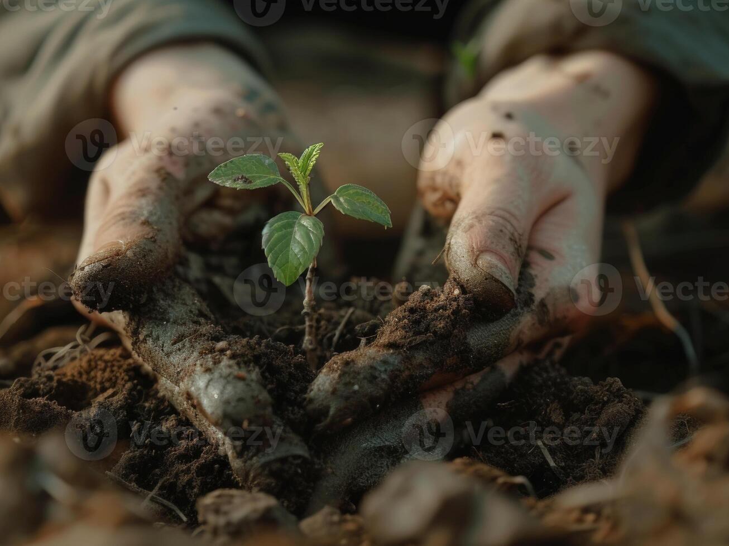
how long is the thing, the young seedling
8.8 centimeters
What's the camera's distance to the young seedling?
39.2 centimeters
